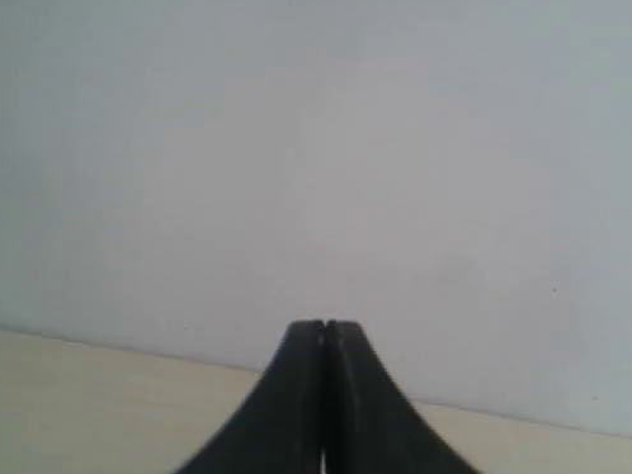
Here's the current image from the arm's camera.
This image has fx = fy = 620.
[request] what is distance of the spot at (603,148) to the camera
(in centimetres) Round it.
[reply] The camera is 64 cm from the spot at (603,148).
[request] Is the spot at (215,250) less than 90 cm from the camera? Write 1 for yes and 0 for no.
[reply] 1
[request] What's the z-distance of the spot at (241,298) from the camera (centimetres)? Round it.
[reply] Maybe 70 cm.
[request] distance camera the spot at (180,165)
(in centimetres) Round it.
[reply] Depth: 65 cm.
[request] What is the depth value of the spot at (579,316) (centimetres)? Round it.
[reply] Estimated at 71 cm.
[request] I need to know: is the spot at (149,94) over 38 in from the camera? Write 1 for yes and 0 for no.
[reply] 0
